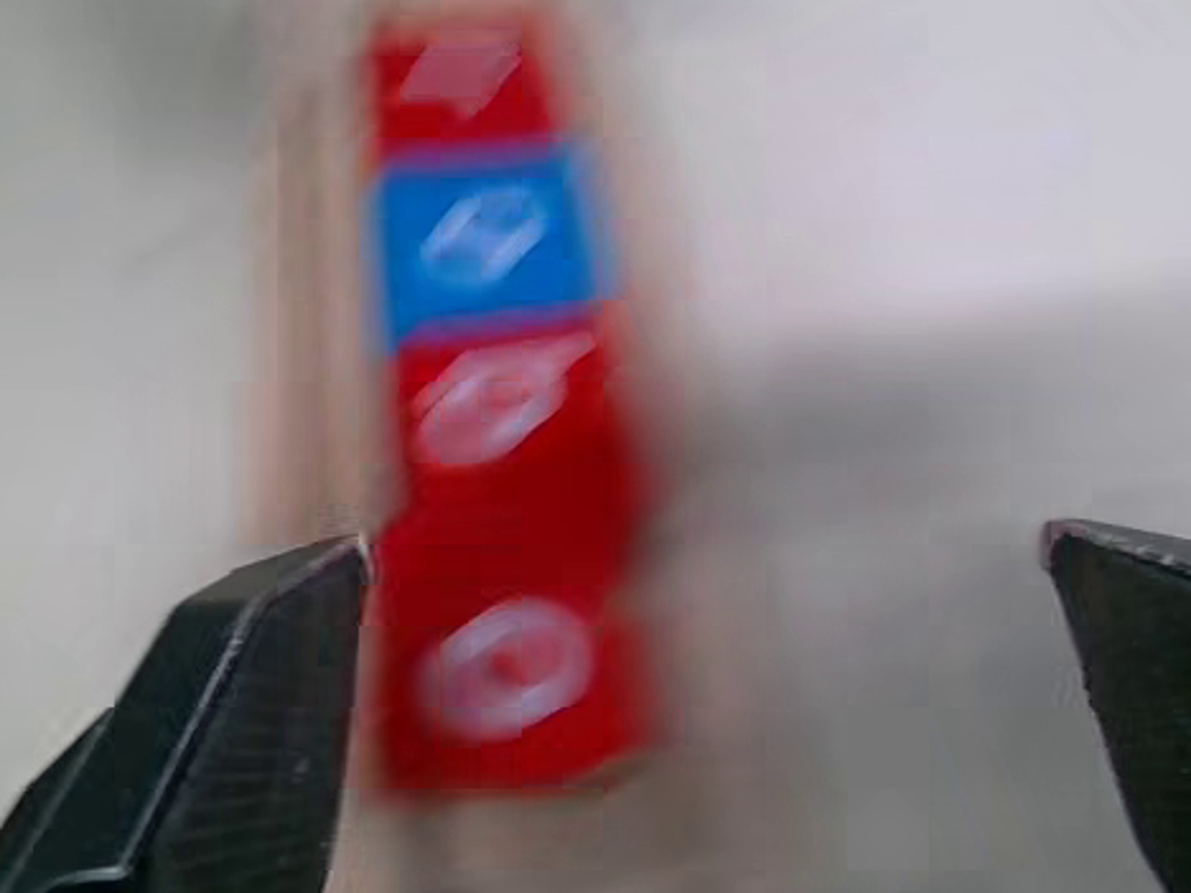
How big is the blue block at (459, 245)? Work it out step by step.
Real span ≈ 3.2 cm
Edges: (380, 258), (594, 225)
Apparent span = √((594 − 380)² + (258 − 225)²) = 217 px
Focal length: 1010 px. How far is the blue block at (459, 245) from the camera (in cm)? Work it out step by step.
Depth = focal length × real span ÷ apparent span = 1010 × 3.2 ÷ 217 = 14.9 cm
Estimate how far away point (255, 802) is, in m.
0.07
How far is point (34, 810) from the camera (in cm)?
6.0
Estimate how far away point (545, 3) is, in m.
0.18
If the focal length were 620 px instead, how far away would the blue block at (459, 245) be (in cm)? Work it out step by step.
Depth = focal length × real span ÷ apparent span = 620 × 3.2 ÷ 217 = 9.1 cm
